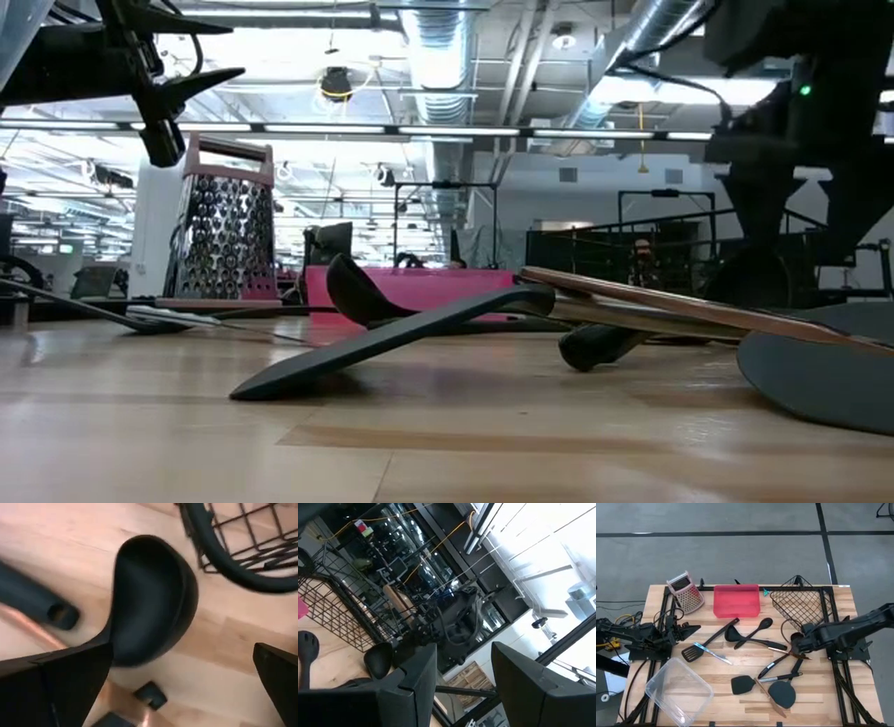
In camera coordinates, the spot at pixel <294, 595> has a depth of 6.5 in.
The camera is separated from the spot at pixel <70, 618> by 6.5 in.
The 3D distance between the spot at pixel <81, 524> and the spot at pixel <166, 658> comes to 5.2 in.
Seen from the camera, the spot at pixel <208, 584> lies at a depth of 6.6 in.
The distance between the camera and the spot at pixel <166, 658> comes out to 6.8 in.
